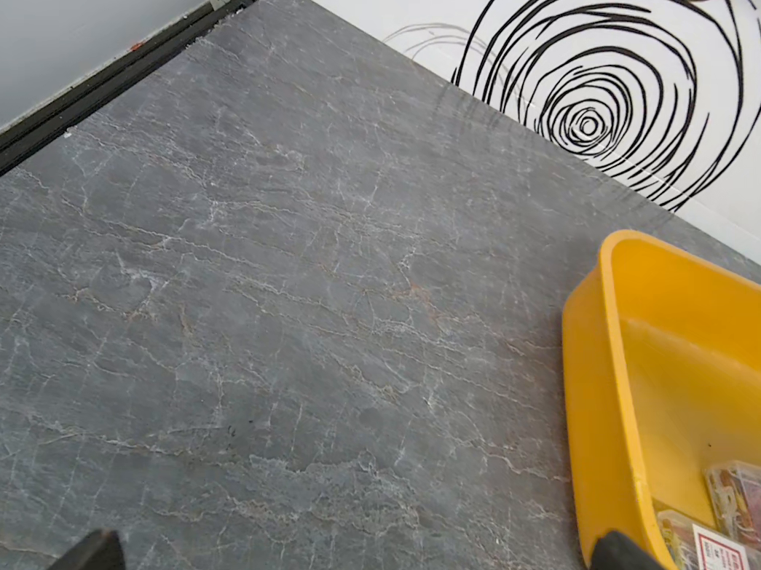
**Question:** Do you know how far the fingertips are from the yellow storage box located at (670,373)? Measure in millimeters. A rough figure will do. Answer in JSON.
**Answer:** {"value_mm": 384}

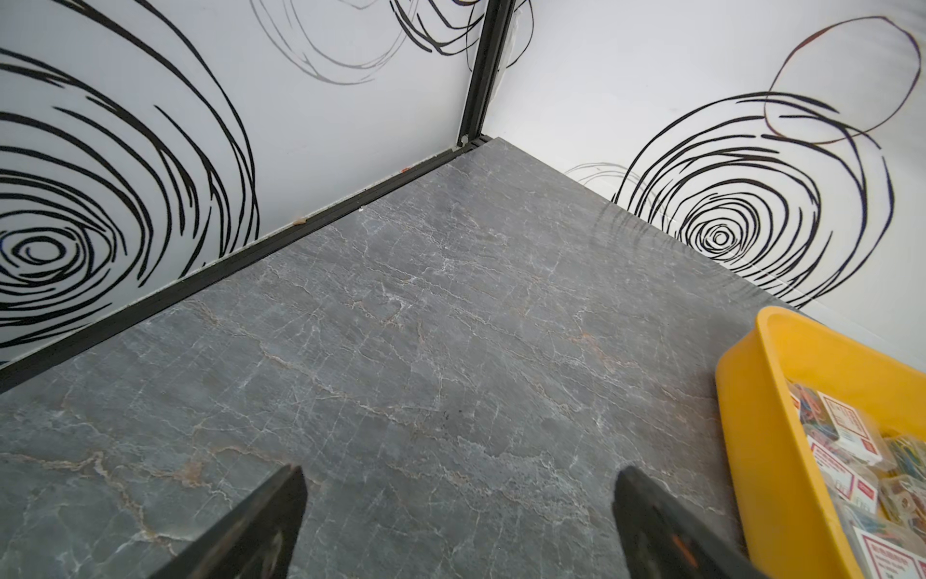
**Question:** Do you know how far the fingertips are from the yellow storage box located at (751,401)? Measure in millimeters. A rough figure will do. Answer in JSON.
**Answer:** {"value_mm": 273}

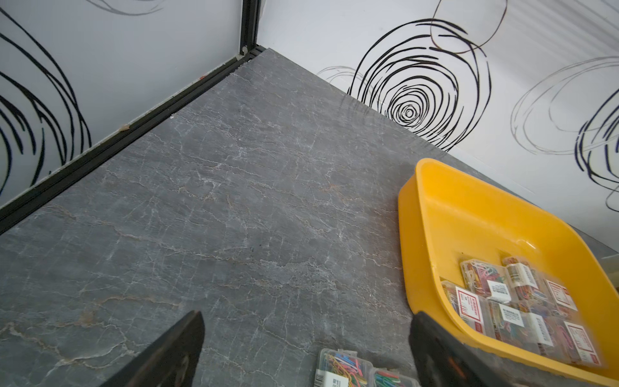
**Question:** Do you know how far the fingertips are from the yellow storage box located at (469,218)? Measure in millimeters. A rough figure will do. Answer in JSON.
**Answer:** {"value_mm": 439}

